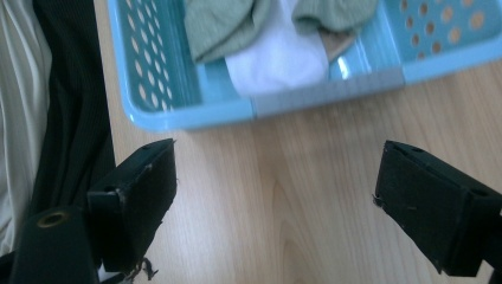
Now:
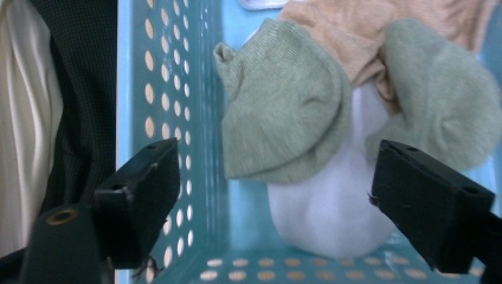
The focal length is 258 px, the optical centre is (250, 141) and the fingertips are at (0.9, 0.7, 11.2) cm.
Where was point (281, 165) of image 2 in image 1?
[230, 33]
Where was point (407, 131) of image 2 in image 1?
out of view
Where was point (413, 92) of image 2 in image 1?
out of view
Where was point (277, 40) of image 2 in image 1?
out of view
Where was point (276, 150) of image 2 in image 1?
[224, 23]
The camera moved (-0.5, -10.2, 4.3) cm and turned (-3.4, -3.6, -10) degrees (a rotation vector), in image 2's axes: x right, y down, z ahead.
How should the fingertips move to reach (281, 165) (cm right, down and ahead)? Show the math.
In image 1: (230, 33)
Lens distortion: small
Corrected for the turn = (230, 33) rotated by (3.4, 3.6, 10) degrees = (267, 14)
Shift in y = 14 - 165 = -151 px
Pixels from centre = 14 - 141 = -127 px
Depth = (focal length × move down - pixels from centre × move ahead) / shift = (258 × (-10.2) - (-127) × 4.3) / (-151) = (-2631.6 - (-546.1)) / (-151) = -2085.5 / (-151) = 13.8 cm
Right of the camera = (x - centre x) × depth / focal length = (281 - 250) × 13.8 / 258 = 1.7 cm
Down from the camera = (y - centre y) × depth / focal length = (165 - 141) × 13.8 / 258 = 1.3 cm
From the fingertips = (right, down, depth) - fingertips = (1.7, 1.3, 13.8) - (0.9, 0.7, 11.2) = (0.8, 0.6, 2.6) cm
Would closing now pinch that exact spot? no
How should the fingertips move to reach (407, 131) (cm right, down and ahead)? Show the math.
In image 1: out of view, so can't triangulate
Estimated depth ≈ 13.0 cm
Right of the camera = (x - centre x) × depth / focal length = (407 - 250) × 13.0 / 258 = 7.9 cm
Down from the camera = (y - centre y) × depth / focal length = (131 - 141) × 13.0 / 258 = -0.5 cm
From the fingertips = (right, down, depth) - fingertips = (7.9, -0.5, 13.0) - (0.9, 0.7, 11.2) = (7.0, -1.2, 1.8) cm
Would closing now pinch that exact spot? no
